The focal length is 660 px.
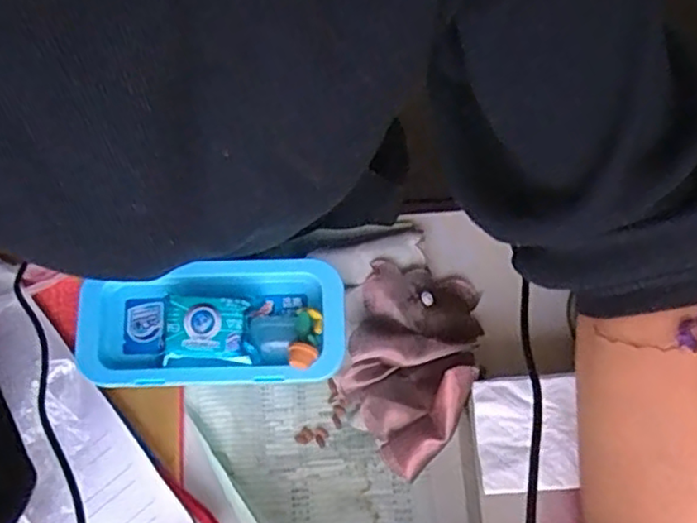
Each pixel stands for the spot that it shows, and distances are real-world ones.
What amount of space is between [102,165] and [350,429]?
0.354 metres

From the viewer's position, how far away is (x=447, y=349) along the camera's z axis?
1.735 ft

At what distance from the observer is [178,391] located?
0.554 m

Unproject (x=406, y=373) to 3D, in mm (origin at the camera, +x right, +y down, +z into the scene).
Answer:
(48, 92, 540)

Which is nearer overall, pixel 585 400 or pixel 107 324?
pixel 585 400

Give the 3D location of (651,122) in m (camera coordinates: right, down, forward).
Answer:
(0.119, -0.055, 0.257)

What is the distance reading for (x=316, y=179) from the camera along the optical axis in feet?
0.925

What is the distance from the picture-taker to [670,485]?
280mm

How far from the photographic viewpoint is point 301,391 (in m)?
0.552

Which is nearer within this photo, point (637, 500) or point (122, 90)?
point (122, 90)

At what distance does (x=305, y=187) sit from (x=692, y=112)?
0.162 metres

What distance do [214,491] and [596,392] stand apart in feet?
1.101

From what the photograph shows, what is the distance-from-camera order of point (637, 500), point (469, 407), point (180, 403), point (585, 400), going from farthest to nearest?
point (180, 403), point (469, 407), point (585, 400), point (637, 500)

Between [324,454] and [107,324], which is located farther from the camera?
[324,454]

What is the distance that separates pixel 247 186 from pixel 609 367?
0.603 ft

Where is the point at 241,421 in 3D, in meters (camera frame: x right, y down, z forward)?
(-0.088, 0.132, 0.543)

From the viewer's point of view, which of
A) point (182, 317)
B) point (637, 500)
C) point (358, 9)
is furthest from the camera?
point (182, 317)

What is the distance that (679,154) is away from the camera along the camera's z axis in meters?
0.265

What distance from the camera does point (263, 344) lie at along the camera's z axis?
445mm

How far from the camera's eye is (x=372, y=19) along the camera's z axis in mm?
231

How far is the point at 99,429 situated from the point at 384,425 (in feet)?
0.737

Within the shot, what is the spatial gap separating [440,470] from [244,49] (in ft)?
1.346

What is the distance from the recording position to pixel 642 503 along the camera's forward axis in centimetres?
28.6
